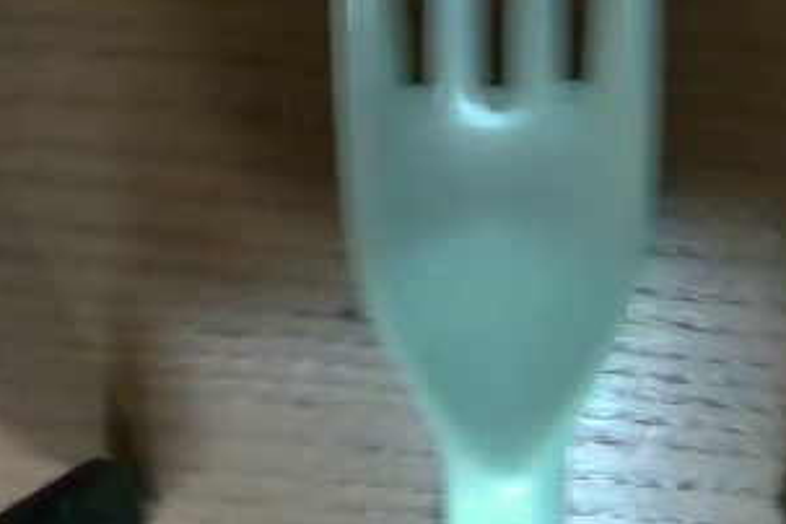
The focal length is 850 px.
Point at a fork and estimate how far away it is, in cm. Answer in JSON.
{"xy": [496, 177], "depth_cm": 7.1}
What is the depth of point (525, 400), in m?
0.08
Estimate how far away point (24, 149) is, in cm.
7.6
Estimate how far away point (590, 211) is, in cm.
7.3
